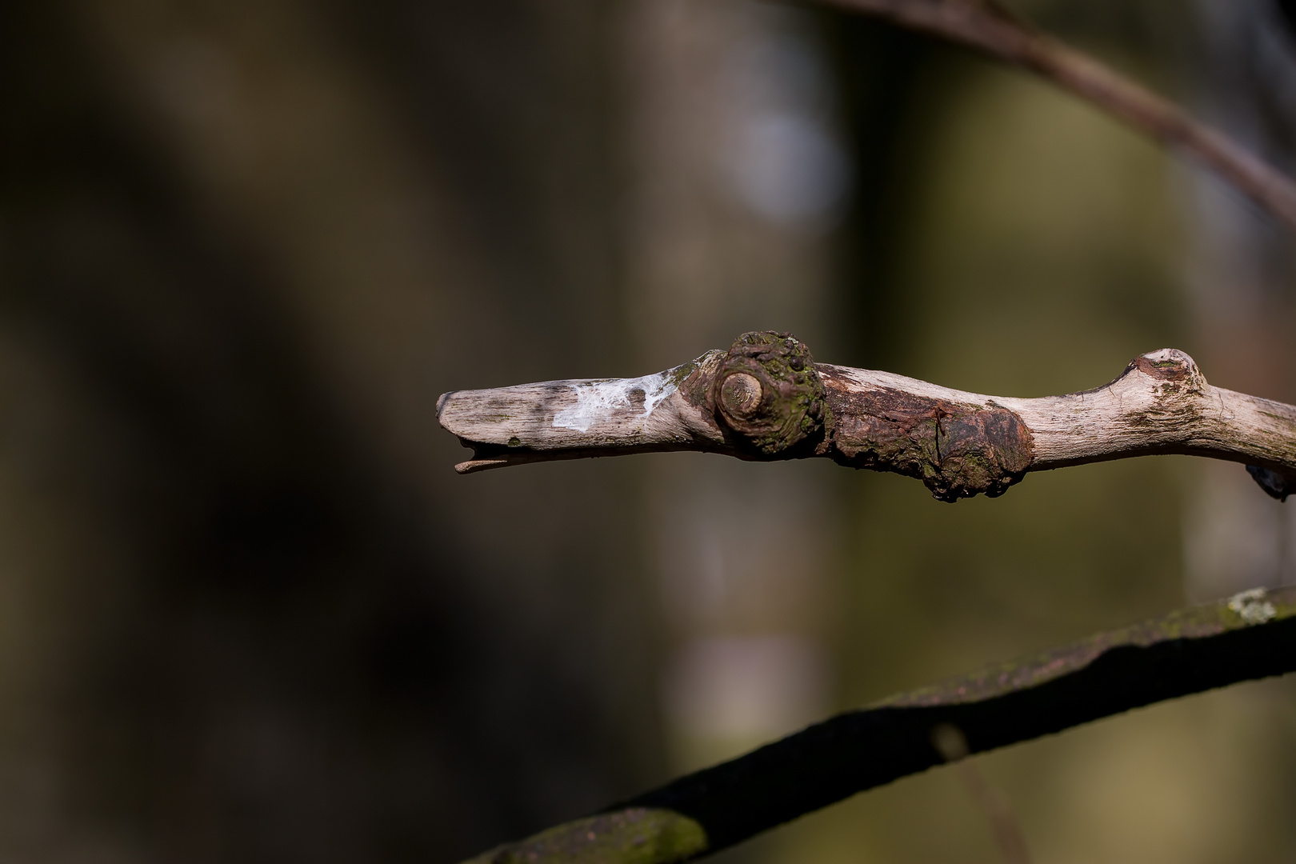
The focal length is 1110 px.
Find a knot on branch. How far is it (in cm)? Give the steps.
Location: (769, 391)
Edge pixels: (750, 333), (787, 454)
Size in the image = √((787 − 750)² + (454 − 333)²) = 127 px
True size ≈ 2.9 cm
Distance = focal length × true size ÷ size in the image = 1110 × 2.9 ÷ 127 = 25.3 cm
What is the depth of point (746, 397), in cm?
25.3
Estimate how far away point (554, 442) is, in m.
0.259
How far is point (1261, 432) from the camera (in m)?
0.271
